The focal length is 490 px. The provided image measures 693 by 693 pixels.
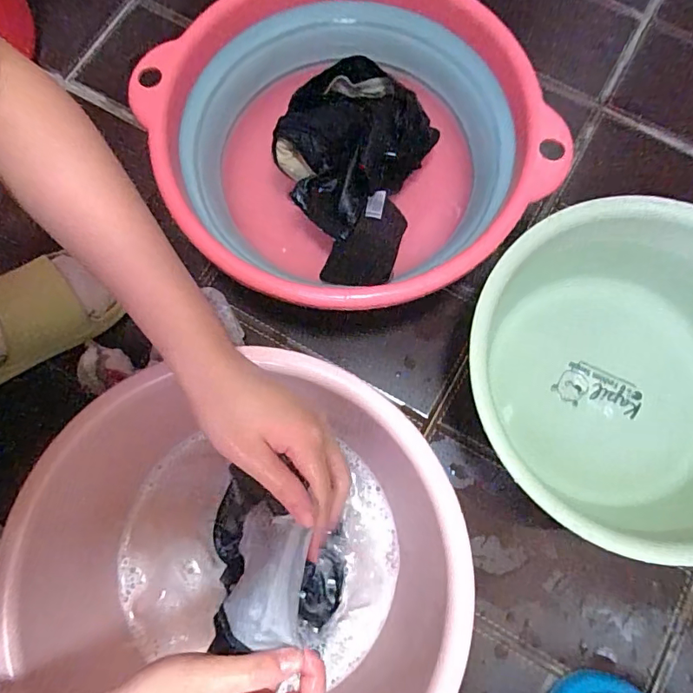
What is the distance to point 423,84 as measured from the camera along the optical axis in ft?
1.794

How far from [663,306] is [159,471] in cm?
53.8

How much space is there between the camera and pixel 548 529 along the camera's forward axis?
1.644ft

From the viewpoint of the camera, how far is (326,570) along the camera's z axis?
1.516 ft

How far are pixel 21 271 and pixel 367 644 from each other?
0.513 m

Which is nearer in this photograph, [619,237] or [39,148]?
[39,148]

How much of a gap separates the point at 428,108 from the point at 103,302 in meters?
0.411

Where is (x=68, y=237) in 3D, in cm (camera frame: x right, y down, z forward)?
(-16.8, -6.5, 29.2)

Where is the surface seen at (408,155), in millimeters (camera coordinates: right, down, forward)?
(62, -193, 502)

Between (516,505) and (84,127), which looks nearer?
(84,127)

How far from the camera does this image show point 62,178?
282 millimetres

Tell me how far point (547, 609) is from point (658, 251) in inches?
14.45

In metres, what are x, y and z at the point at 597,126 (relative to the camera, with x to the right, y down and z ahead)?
(0.318, -0.277, 0.630)

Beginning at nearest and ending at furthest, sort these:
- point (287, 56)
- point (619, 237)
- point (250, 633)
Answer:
point (250, 633) < point (619, 237) < point (287, 56)

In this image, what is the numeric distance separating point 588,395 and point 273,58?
492 millimetres

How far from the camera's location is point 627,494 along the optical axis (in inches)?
18.51

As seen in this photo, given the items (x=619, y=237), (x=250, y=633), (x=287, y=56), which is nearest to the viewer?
(x=250, y=633)

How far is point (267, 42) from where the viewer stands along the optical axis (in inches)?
21.11

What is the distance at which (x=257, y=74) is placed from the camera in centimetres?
52.8

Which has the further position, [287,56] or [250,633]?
[287,56]

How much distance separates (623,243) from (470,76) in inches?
9.30

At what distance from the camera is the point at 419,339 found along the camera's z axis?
0.532m

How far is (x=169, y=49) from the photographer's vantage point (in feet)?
1.551
